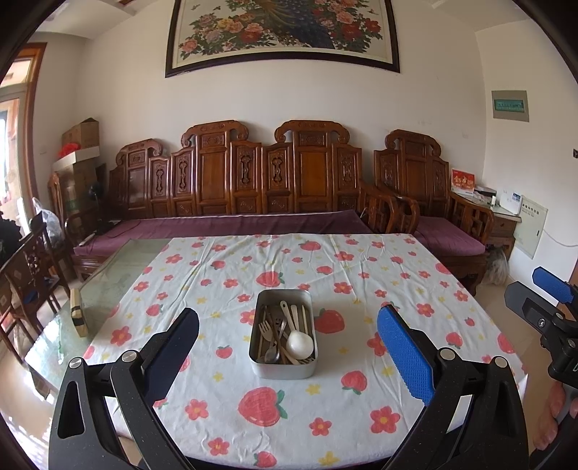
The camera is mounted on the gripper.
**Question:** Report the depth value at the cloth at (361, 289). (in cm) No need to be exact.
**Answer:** 59 cm

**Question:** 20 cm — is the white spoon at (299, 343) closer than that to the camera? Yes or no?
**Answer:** no

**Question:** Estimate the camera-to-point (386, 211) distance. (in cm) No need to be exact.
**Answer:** 109 cm

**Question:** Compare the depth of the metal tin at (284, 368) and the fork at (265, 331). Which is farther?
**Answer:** the fork

